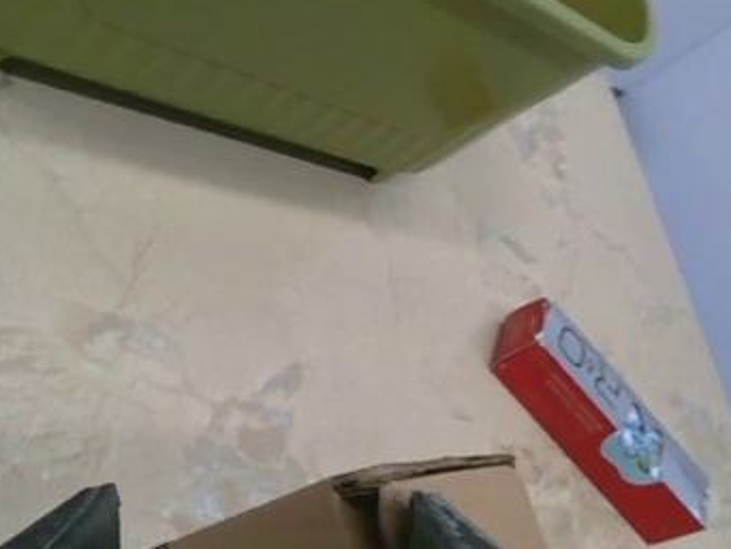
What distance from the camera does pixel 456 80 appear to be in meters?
0.43

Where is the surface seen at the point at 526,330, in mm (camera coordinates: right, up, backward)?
(100, -36, -531)

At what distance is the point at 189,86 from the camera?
1.288ft

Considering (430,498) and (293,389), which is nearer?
(430,498)

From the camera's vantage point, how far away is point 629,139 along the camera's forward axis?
35.35 inches

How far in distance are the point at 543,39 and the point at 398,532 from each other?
0.31 meters

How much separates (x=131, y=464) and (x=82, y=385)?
38 mm

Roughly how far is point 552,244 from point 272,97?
12.84 inches

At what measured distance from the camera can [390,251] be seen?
1.691ft

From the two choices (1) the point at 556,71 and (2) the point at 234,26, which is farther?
(1) the point at 556,71

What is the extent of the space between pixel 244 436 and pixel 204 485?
0.03 metres

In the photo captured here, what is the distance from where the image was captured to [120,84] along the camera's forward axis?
1.255 ft

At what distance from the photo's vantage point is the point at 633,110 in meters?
0.97

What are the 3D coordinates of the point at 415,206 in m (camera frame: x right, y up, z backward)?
(0.032, 0.043, -0.557)

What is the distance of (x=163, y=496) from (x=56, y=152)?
16.0 cm

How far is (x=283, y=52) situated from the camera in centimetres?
38.0

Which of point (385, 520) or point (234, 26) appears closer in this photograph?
point (385, 520)

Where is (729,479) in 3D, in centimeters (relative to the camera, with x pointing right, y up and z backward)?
(31.2, -17.7, -71.9)

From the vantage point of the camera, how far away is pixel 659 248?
0.82 metres

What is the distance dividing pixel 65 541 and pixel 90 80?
1.008ft

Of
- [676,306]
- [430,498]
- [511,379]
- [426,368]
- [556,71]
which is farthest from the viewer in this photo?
[676,306]

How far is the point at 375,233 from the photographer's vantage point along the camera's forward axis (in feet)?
1.68

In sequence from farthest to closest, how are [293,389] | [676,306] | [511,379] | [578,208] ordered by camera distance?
[676,306] → [578,208] → [511,379] → [293,389]
